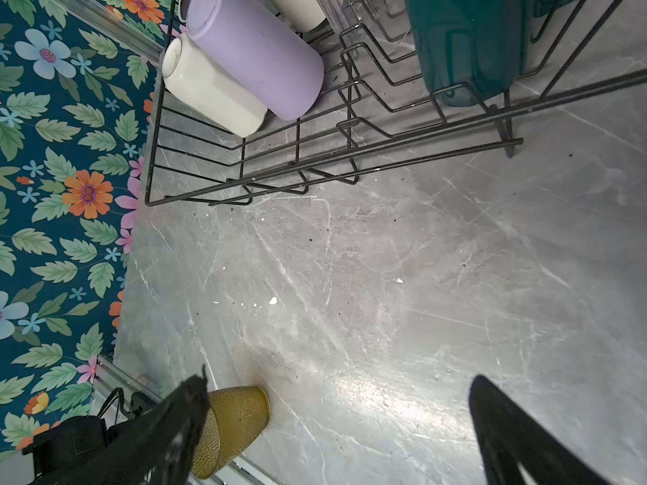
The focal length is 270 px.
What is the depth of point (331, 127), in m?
0.342
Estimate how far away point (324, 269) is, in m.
0.323
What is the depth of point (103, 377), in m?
0.613
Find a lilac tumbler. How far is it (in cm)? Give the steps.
Position in the image: (242, 36)
Endpoints: (231, 75), (280, 20)
Span in pixels = sqrt((280 - 231)**2 + (75 - 20)**2) = 74 px
Actual span ~ 7.1 cm
Distance = focal length * actual span / span in pixels = 270 * 7.1 / 74 = 25.9 cm
